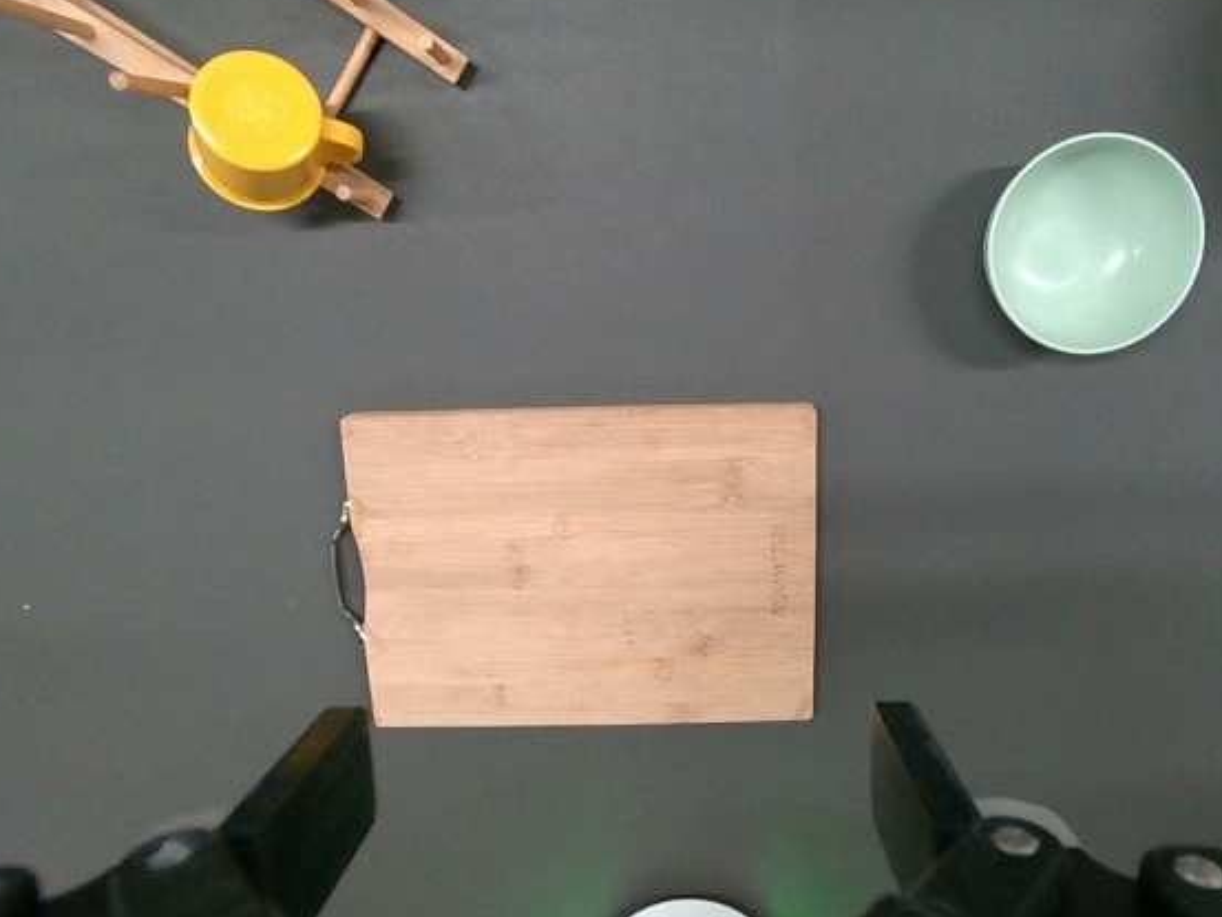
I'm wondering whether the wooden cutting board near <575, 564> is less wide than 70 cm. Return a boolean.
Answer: true
